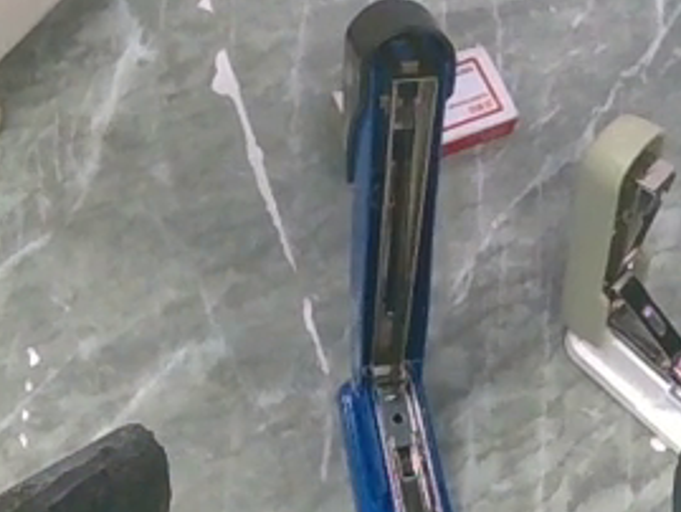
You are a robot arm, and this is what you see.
Any idea how far the spot at pixel (x=613, y=46) is from the spot at pixel (x=274, y=34)? Measure in centimetres. 15.0 centimetres
Estimate how far from the lens the spot at pixel (x=639, y=300) is. Measure in centimetres. 39.0 centimetres
Is the spot at pixel (x=246, y=181) more remote from the camera than the spot at pixel (x=39, y=498)? Return a boolean. True
Estimate the extra distance from the camera to the spot at pixel (x=274, y=34) compared with the spot at pixel (x=363, y=340). Measure in centimetres. 9.5 centimetres
